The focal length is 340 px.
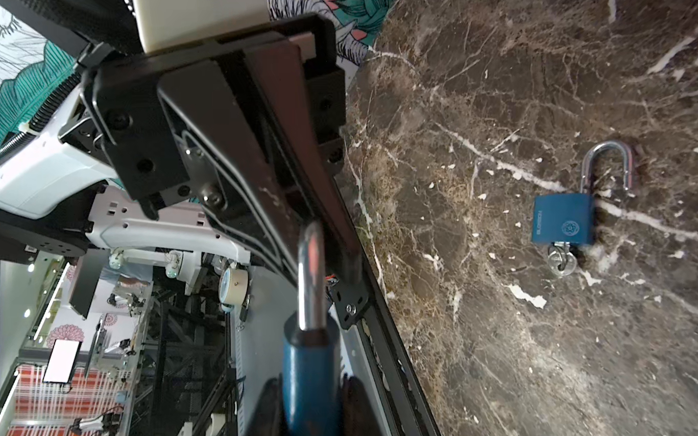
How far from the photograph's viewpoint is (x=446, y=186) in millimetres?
391

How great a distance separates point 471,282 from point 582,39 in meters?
0.21

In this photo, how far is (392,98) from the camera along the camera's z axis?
0.51 metres

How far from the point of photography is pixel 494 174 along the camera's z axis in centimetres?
34.5

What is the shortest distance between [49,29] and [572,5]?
0.39m

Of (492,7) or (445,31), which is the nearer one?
(492,7)

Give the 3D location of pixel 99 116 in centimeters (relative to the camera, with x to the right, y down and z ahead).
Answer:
(-8.5, -3.2, 10.6)

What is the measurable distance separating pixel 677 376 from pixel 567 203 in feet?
0.36

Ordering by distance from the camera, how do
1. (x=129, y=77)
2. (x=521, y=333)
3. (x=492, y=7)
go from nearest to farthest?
(x=129, y=77) < (x=521, y=333) < (x=492, y=7)

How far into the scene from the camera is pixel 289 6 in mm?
573

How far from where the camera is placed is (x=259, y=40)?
0.12 meters

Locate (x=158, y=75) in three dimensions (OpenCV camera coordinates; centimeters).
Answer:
(-6.4, -4.4, 10.5)

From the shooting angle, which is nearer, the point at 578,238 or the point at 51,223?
the point at 578,238

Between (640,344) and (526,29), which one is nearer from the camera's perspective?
(640,344)

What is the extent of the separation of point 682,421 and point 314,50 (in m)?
0.27

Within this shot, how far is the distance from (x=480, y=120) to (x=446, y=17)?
0.549 feet

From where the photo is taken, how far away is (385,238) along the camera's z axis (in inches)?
18.01

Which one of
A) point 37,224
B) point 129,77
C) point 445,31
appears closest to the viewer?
point 129,77

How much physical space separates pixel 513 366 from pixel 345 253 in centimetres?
26.0

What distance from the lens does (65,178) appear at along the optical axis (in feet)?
0.89

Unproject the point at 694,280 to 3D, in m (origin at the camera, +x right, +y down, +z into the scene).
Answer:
(0.193, 0.032, 0.223)

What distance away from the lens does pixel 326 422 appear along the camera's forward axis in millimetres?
72

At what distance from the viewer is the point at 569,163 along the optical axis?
0.955ft
